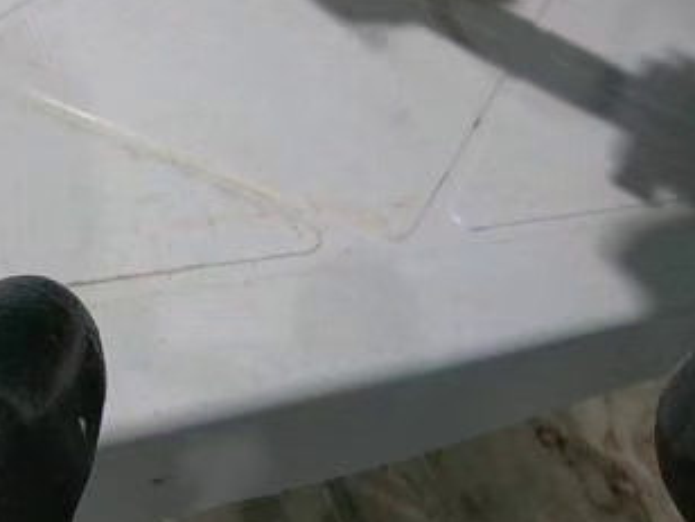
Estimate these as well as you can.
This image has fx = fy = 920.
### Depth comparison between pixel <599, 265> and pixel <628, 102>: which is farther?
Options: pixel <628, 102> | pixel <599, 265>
pixel <628, 102>

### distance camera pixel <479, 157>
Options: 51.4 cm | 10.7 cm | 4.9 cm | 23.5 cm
23.5 cm

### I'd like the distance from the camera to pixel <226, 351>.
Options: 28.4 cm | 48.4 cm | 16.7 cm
16.7 cm

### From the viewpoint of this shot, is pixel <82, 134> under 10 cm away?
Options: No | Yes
No

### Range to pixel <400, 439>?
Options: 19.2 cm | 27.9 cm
19.2 cm

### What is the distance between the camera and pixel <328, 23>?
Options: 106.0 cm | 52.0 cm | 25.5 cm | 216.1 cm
25.5 cm

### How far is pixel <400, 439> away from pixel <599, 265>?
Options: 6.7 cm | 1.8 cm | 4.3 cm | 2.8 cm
6.7 cm

